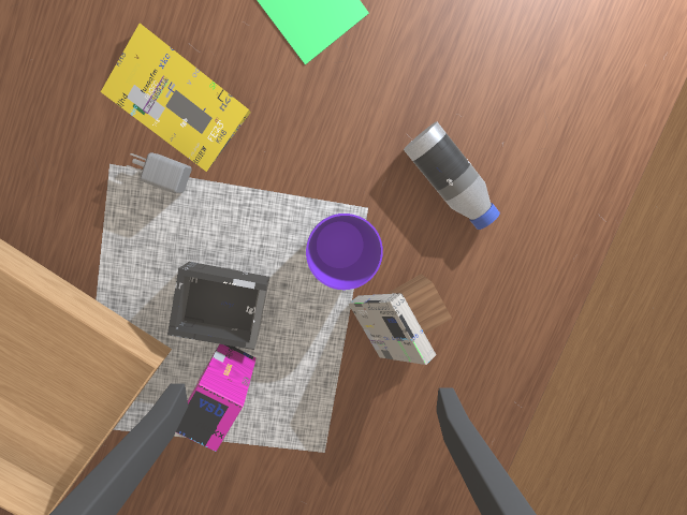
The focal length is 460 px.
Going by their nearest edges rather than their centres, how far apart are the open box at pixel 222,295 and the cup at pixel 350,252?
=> 4.9 cm.
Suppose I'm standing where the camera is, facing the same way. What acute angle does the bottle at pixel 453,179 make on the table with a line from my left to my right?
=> 49°.
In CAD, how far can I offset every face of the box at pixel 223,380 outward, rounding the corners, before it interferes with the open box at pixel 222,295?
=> 1.1 cm.
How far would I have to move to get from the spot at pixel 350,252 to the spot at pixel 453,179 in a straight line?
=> 13.5 cm.
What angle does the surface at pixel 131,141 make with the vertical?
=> 90°.
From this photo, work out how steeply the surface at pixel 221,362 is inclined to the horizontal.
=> 90°.
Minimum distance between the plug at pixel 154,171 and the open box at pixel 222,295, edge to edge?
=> 7.4 cm.
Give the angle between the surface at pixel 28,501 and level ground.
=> 90°.
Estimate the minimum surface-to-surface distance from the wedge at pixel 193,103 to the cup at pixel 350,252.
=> 13.0 cm.
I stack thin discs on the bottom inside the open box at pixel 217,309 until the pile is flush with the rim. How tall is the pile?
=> 3.8 cm.
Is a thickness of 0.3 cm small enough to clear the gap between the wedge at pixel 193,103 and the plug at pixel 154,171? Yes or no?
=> Yes.
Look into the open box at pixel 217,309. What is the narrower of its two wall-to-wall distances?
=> 5.8 cm.
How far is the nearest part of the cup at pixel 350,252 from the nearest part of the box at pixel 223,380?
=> 12.4 cm.
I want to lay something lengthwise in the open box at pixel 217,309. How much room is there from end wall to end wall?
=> 7.7 cm.
